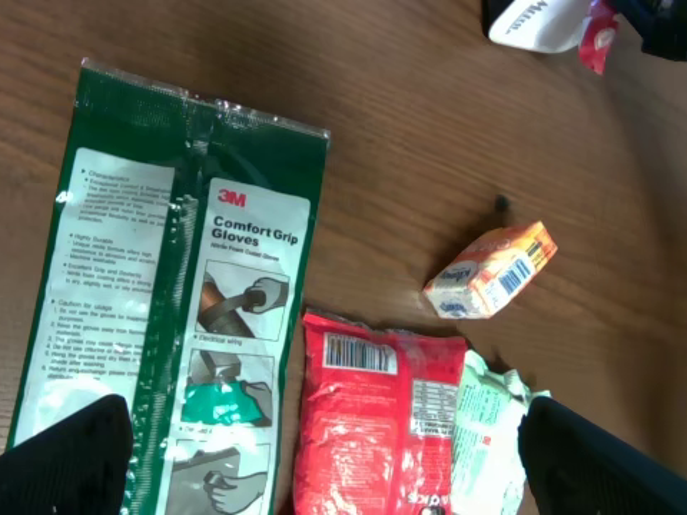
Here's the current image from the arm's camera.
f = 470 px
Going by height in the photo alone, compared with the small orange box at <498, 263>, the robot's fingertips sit lower.
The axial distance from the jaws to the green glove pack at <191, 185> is 0.175 m.
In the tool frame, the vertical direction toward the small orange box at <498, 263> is down.
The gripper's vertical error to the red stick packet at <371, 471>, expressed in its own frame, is 0.148 m down.
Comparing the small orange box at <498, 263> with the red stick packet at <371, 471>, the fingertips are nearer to the red stick packet.
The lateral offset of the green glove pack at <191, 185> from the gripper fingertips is 0.071 m to the left.
